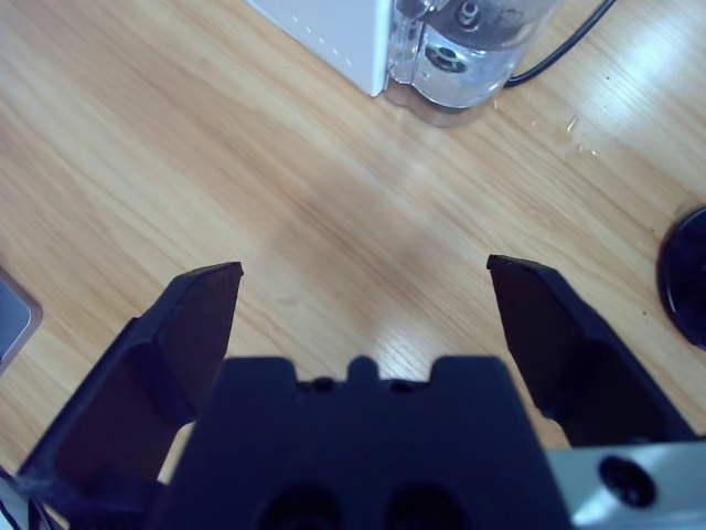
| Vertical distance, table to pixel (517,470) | 0.19 m |
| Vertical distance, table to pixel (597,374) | 0.16 m |
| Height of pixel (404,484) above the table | 0.19 m |
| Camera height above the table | 0.23 m |
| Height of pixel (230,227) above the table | 0.00 m |
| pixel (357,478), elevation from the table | 0.19 m |
